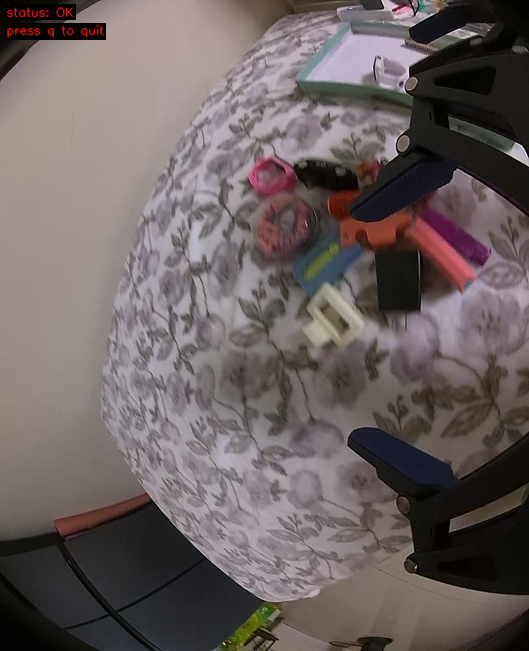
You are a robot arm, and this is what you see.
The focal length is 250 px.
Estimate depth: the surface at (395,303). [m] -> Around 0.193 m.
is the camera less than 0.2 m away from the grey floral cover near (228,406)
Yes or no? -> No.
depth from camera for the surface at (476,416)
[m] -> Around 0.172 m.
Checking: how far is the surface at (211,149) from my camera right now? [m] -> Around 0.323 m.
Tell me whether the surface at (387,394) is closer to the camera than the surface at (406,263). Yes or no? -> No.
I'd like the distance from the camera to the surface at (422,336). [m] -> Around 0.202 m.
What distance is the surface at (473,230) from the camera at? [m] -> Around 0.171 m.
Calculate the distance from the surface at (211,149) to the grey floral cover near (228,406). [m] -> Around 0.395 m.
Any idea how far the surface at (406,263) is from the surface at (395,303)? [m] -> Around 0.035 m.
